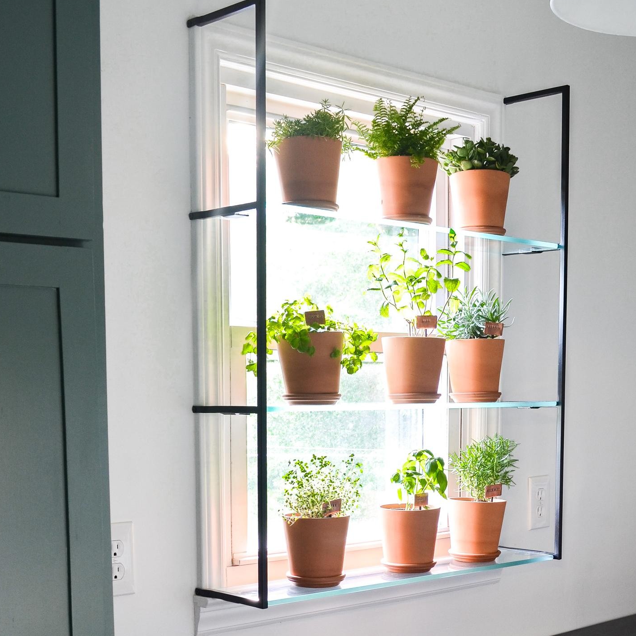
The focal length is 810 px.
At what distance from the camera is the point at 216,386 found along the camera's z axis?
1602 mm

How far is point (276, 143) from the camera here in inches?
62.5

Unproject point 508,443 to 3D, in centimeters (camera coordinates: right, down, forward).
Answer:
(46, 30, 195)

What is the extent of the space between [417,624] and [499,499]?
0.35 metres

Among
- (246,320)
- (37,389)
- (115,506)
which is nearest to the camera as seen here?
(37,389)

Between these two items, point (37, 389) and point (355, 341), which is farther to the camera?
point (355, 341)

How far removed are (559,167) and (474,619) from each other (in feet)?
4.03

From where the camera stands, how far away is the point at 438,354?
1.78m

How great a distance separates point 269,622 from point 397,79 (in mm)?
1248

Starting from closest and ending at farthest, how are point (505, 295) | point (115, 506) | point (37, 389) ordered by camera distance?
point (37, 389) → point (115, 506) → point (505, 295)

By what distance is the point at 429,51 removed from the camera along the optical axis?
6.57 ft

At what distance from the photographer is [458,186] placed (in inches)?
74.8

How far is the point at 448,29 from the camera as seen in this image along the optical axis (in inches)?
80.4

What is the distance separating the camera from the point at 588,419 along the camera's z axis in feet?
7.58

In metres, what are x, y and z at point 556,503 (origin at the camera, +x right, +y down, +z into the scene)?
(0.60, 0.46, 2.03)

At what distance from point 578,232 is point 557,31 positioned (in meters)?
0.57

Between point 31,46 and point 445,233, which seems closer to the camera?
point 31,46

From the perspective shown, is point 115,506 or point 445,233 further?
point 445,233

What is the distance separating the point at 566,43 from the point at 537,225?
55 cm

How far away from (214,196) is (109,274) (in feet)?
0.85

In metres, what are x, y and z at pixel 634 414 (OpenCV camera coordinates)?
(0.96, 0.29, 2.44)

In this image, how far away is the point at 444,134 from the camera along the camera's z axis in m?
1.73

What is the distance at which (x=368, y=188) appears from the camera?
6.69 feet
